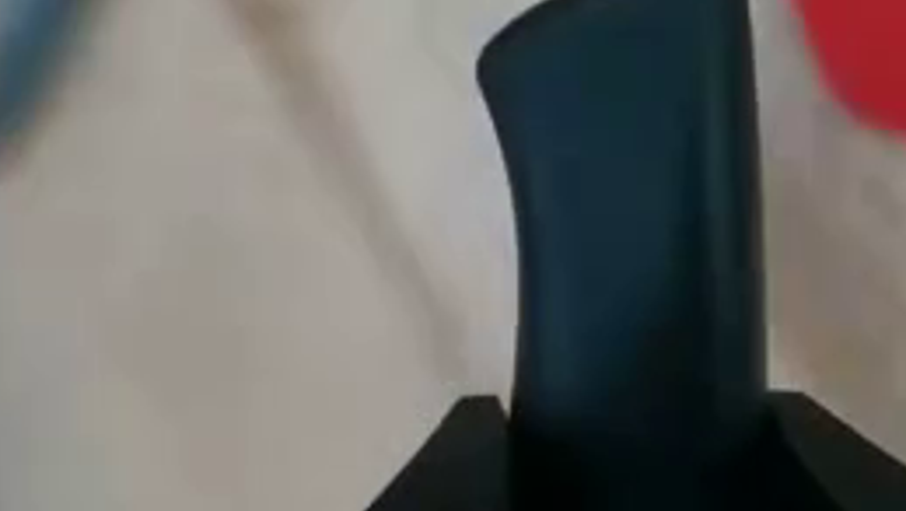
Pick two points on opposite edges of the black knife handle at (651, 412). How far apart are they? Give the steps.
Actual size: about 2.1 cm
Endpoints: (512, 421), (763, 406)
Apparent size = sqrt((763 - 512)^2 + (421 - 406)^2) = 251 px
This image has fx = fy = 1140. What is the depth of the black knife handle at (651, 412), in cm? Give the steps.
Distance from the camera = focal length * actual size / apparent size = 1140 * 2.1 / 251 = 9.5 cm
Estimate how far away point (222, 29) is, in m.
0.18
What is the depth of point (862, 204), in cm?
15.9
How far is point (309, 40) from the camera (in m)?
0.18
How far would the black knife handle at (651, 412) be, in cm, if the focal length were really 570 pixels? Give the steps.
Distance from the camera = focal length * actual size / apparent size = 570 * 2.1 / 251 = 4.8 cm
